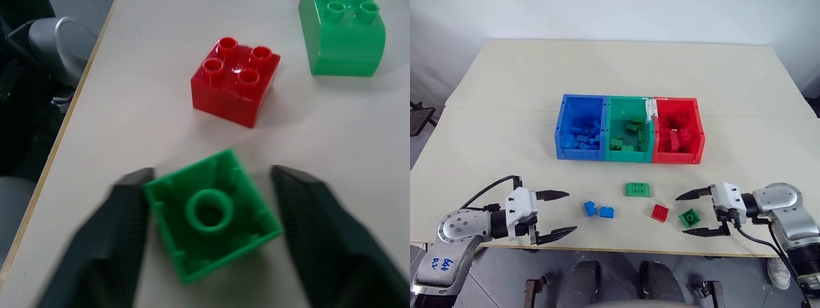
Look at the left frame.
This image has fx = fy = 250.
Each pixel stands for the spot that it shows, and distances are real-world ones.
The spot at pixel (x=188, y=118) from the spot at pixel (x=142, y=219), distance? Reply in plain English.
The distance from the spot at pixel (x=188, y=118) to the spot at pixel (x=142, y=219) is 2.1 inches.
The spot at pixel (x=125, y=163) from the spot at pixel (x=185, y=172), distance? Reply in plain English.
The distance from the spot at pixel (x=125, y=163) to the spot at pixel (x=185, y=172) is 1.4 inches.
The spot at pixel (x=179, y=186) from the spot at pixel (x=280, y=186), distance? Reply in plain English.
The distance from the spot at pixel (x=179, y=186) to the spot at pixel (x=280, y=186) is 1.5 inches.
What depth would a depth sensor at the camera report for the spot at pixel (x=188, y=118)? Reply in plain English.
The camera's distance to the spot at pixel (x=188, y=118) comes out to 4.7 inches.
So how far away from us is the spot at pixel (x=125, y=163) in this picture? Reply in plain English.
The range from the camera to the spot at pixel (x=125, y=163) is 4.2 inches.
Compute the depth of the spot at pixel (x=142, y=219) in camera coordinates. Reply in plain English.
The spot at pixel (x=142, y=219) has a depth from the camera of 3.4 inches.
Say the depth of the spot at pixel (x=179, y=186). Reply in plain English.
The spot at pixel (x=179, y=186) appears at a camera distance of 3.3 inches.
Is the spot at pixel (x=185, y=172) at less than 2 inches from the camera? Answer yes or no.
No
